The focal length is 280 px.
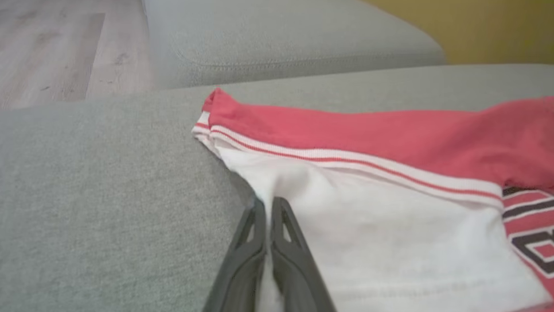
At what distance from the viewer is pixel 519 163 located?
0.548 feet

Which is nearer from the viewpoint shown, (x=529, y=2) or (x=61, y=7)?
(x=529, y=2)

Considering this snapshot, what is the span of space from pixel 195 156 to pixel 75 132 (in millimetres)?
100

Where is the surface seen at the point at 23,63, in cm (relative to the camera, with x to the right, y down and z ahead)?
(-107.9, -39.8, 116.6)

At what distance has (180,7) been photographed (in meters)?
0.62

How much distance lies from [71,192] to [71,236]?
0.112ft

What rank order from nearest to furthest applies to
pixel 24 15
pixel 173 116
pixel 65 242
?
1. pixel 65 242
2. pixel 173 116
3. pixel 24 15

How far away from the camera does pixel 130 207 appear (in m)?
0.14

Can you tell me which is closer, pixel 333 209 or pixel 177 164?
pixel 333 209

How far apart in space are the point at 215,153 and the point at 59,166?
0.10m

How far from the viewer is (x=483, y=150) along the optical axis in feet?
0.56

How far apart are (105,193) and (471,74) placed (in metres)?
0.42

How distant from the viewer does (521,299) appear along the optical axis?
0.11m

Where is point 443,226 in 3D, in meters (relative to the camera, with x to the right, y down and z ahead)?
(0.082, 0.035, 0.136)

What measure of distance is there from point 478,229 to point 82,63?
4.849 feet

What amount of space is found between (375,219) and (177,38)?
487 millimetres

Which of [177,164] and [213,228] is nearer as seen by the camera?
[213,228]

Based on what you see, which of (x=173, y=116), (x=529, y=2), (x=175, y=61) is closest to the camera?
(x=173, y=116)

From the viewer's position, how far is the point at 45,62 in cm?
118.5

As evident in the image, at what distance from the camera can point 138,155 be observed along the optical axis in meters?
0.18

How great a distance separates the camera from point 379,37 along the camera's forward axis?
0.55m

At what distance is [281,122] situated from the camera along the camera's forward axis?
18.6cm

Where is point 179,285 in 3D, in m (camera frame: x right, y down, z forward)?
(-0.041, 0.055, 0.112)
